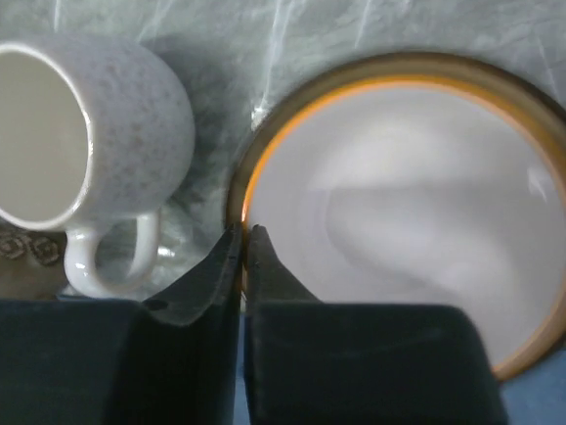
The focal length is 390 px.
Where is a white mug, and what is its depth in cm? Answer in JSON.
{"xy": [39, 118], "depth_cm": 19.5}
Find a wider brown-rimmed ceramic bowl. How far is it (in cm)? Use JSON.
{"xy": [404, 179], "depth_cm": 17.1}
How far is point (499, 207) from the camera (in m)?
0.16
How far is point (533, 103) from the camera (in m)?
0.16
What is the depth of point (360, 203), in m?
0.18
